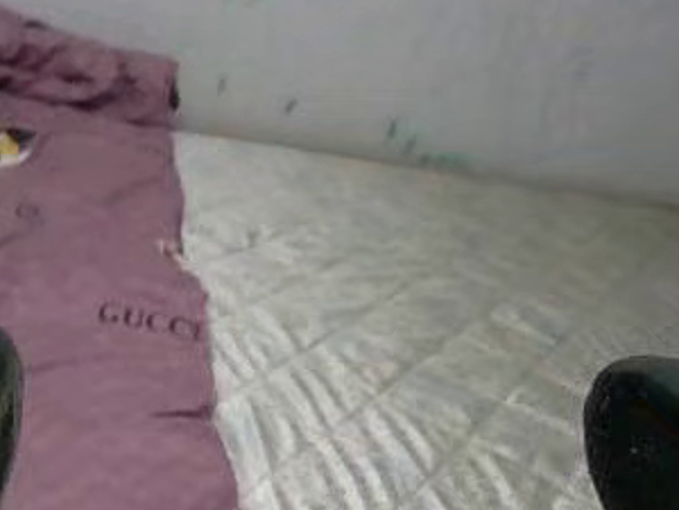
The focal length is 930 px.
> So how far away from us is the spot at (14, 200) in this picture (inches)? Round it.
Around 41 in
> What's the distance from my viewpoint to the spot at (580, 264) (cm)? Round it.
Around 141 cm
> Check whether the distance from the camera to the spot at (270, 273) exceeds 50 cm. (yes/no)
Yes
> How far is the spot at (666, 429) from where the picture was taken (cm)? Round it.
Around 9 cm
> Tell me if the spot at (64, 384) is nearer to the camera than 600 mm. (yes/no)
No
